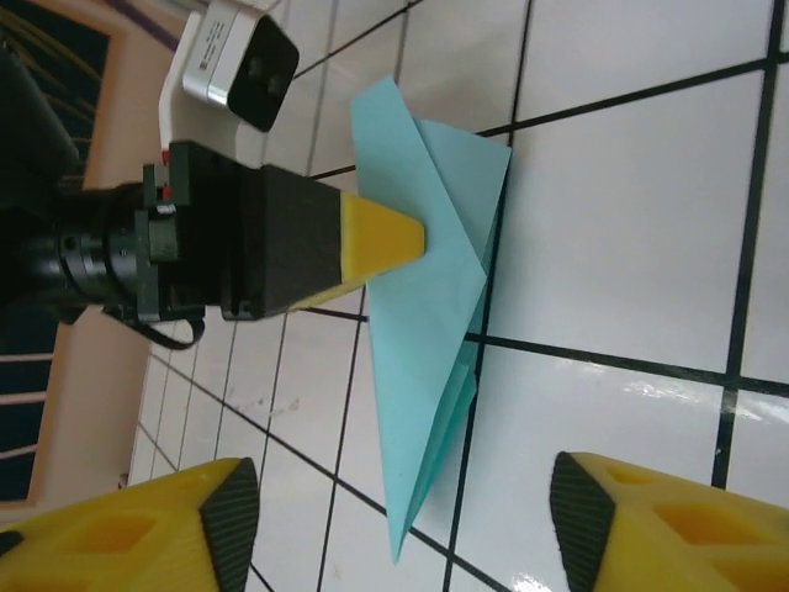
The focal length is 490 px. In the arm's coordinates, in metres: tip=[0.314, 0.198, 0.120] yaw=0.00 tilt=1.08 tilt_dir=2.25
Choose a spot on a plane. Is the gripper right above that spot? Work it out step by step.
Plane: pixel (425, 310)
Spot straight below the gripper: (655, 462)
Error right in the picture ≈ -0.069 m
Error up in the picture ≈ 0.062 m
Picture right, in the arm's axes = (cos(yaw), sin(yaw)) = (cos(0.00), sin(0.00)) = (1.000, 0.000)
Picture up, in the arm's axes = (-sin(yaw), cos(yaw)) = (0.000, 1.000)
Move = error right * picture right + error up * picture up = -0.069 * (1.000, 0.000) + 0.062 * (0.000, 1.000) = (-0.069, 0.062) m
Goal = tip + move = (0.314, 0.198) + (-0.069, 0.062) = (0.245, 0.260) m
Distance to move = sqrt((-0.069)^2 + 0.062^2) = 0.093 m
Lined up (within 0.02 m)? 0.093 >= 0.02, so no
